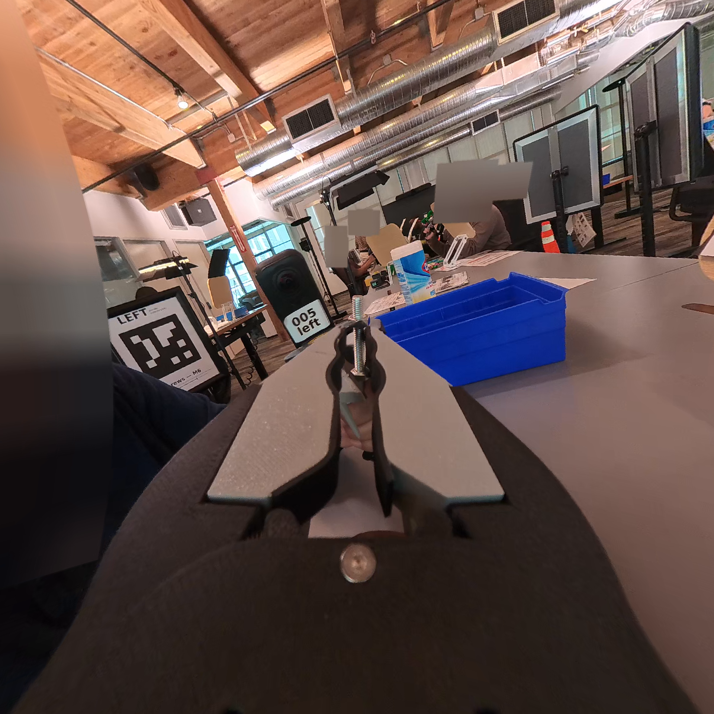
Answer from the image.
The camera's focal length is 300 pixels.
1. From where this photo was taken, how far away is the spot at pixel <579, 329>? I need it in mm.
About 488 mm from the camera.
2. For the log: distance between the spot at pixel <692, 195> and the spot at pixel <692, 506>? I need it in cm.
They're about 307.5 cm apart.
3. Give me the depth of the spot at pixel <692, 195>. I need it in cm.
About 208.2 cm.
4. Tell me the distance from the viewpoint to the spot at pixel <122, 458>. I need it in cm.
About 33.6 cm.
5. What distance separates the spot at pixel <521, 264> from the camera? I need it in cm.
It's roughly 105.6 cm from the lens.
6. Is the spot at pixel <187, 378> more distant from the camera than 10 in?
yep
